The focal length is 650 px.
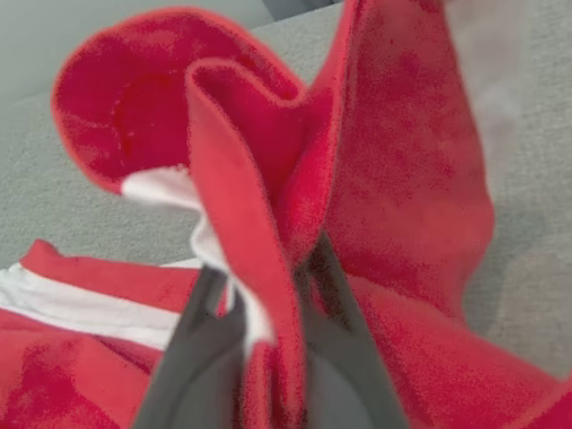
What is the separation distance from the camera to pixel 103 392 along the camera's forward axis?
0.194 m

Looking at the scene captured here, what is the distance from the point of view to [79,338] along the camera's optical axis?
20.4 centimetres

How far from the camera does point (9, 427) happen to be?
19.9 centimetres

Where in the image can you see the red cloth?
(359, 167)

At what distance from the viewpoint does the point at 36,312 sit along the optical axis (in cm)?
21.5

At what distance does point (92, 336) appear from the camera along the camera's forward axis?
0.206m

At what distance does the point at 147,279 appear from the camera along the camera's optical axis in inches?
8.76

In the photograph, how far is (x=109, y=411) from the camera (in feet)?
0.632

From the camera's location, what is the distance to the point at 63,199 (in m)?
0.328

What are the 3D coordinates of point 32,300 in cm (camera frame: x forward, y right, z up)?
(22.0, -8.7, -2.9)

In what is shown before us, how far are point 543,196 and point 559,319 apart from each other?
0.141ft

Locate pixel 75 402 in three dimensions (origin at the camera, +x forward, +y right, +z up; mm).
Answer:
(201, -66, -58)
